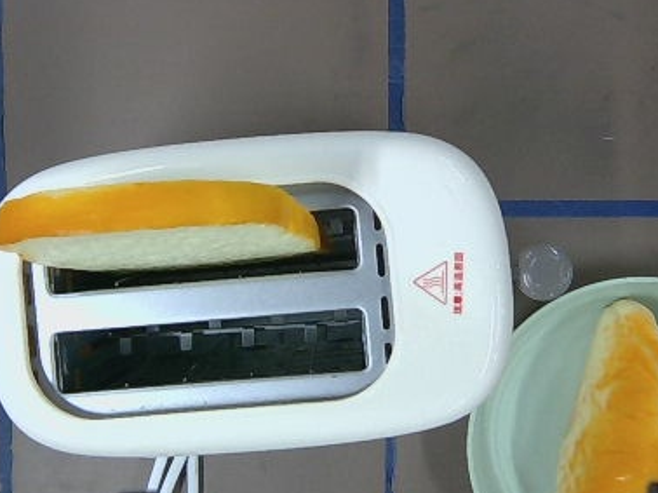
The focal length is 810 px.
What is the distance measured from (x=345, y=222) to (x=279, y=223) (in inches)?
2.99

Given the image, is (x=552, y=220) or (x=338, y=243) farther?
(x=552, y=220)

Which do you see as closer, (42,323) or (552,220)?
(42,323)

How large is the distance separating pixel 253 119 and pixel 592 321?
23.8 centimetres

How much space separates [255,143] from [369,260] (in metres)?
0.07

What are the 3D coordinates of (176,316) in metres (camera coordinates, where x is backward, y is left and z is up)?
(-0.338, 0.063, -0.029)

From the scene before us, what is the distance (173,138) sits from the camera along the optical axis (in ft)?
1.62

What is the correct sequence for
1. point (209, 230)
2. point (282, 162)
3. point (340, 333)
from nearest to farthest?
point (209, 230), point (282, 162), point (340, 333)

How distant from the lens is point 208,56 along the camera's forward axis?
1.594 feet

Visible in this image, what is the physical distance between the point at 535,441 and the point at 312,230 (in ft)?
0.85

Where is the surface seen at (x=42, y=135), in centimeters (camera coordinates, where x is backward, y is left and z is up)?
(-49.6, 17.5, 6.8)

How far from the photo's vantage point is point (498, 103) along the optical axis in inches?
18.96

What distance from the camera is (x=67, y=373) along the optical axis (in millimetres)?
351

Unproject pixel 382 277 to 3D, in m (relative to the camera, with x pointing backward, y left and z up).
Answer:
(-0.334, -0.022, -0.013)

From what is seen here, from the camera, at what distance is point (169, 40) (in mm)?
486

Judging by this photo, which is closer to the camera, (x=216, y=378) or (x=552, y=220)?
(x=216, y=378)

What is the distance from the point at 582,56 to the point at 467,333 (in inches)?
9.05

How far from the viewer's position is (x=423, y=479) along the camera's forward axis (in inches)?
20.07

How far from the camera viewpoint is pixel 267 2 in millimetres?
481

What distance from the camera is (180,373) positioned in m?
0.36

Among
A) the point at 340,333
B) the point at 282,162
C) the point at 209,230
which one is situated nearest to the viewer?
the point at 209,230

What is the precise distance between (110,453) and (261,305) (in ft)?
0.29

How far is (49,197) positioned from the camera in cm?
26.1
